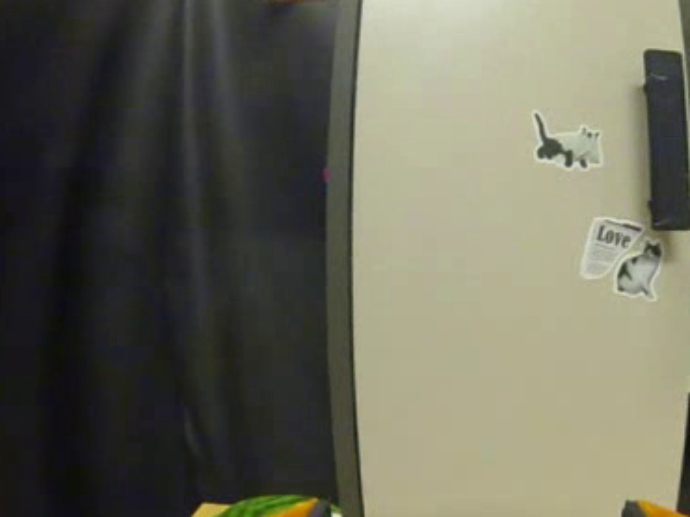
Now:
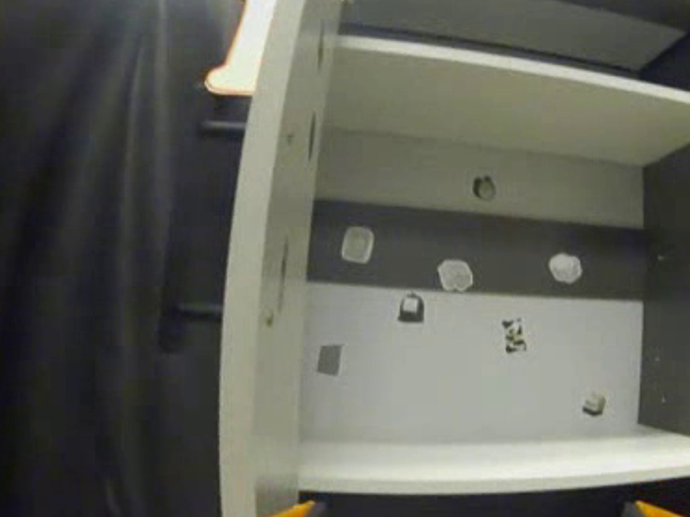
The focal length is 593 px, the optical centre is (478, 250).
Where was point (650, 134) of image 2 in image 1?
out of view
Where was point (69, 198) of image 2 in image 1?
[129, 121]
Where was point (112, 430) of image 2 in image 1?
[196, 356]
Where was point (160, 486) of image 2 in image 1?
[245, 419]
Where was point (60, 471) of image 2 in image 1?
[143, 405]
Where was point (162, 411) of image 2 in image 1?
[248, 331]
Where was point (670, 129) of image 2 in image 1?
out of view
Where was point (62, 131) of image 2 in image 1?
[112, 53]
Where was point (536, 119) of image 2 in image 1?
out of view
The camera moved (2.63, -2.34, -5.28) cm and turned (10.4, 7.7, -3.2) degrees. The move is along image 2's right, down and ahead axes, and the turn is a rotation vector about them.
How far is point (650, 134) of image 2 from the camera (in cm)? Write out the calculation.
In image 1: out of view, so can't triangulate
Depth ≈ 71.8 cm
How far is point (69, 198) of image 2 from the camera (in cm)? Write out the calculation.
In image 1: (129, 121)
Lens distortion: too large to triangulate
Depth ≈ 78.4 cm
